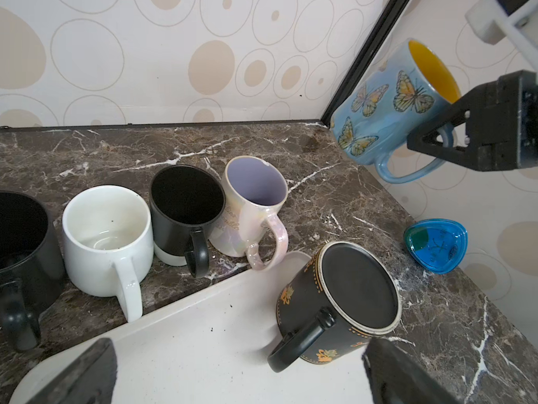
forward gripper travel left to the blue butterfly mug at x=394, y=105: 0.222 m.
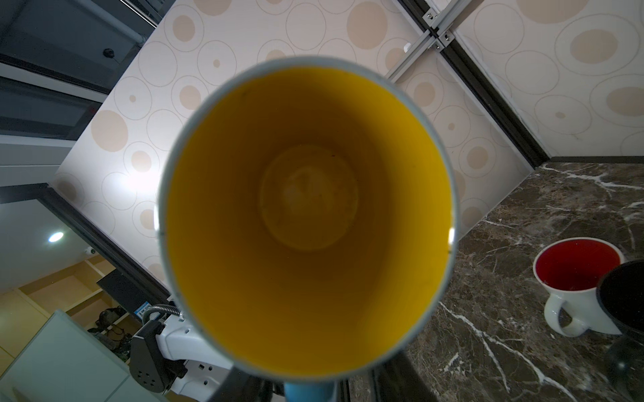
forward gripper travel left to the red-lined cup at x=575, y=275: 0.179 m.
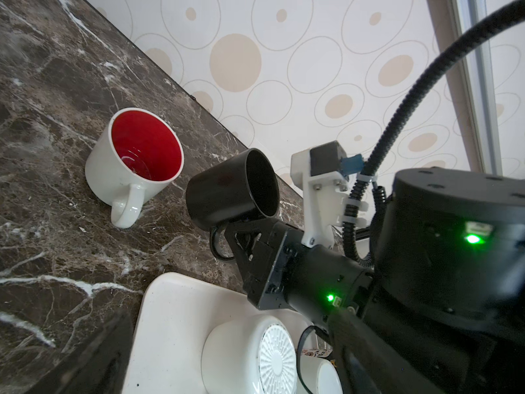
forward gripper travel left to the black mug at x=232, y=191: 0.155 m.
